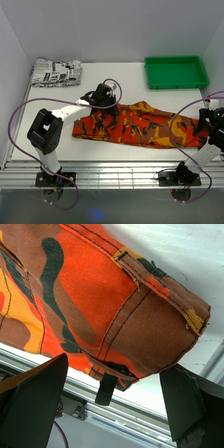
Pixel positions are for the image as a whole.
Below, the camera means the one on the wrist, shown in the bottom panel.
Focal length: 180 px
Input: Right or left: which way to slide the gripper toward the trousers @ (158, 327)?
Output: Right
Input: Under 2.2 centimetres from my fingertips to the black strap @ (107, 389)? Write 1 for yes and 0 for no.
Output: 0
